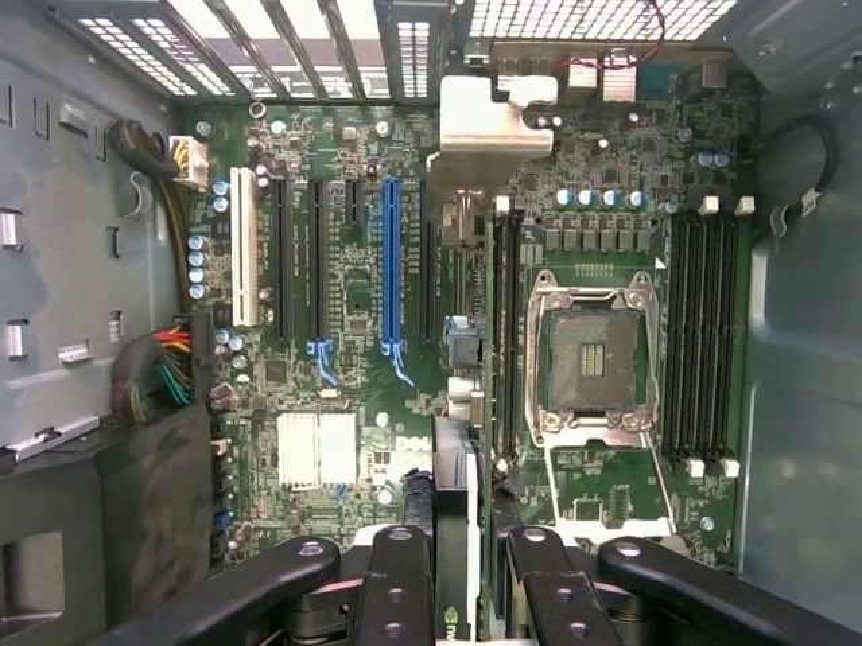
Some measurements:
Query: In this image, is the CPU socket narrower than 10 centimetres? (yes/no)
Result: Yes
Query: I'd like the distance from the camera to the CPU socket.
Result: 30.6 centimetres
